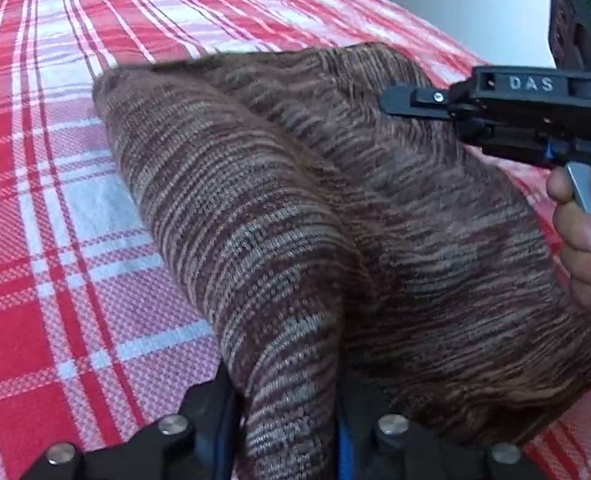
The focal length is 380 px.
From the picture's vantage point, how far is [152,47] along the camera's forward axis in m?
0.294

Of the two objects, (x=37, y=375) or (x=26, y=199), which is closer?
(x=37, y=375)

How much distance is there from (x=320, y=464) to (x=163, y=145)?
11.1 cm

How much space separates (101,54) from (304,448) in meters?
0.329

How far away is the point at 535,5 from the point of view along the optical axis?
1066 millimetres

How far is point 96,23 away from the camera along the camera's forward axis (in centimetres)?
32.6

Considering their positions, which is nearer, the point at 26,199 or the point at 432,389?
the point at 432,389

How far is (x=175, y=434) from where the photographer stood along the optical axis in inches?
2.75

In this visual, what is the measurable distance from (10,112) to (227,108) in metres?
0.176

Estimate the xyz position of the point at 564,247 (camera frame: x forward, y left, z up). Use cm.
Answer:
(16.0, -13.9, -0.2)

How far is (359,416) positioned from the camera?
0.081 m

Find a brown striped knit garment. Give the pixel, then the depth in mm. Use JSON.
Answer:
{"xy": [326, 233], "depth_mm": 102}

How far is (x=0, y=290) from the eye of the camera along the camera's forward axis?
11.8cm

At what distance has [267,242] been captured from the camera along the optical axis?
0.098 meters

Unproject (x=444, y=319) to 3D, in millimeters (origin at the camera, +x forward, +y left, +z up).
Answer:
(145, -61, -32)

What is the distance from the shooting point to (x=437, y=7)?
1.477 meters

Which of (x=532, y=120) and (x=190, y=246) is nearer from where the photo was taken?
(x=190, y=246)

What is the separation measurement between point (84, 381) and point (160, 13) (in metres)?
0.427
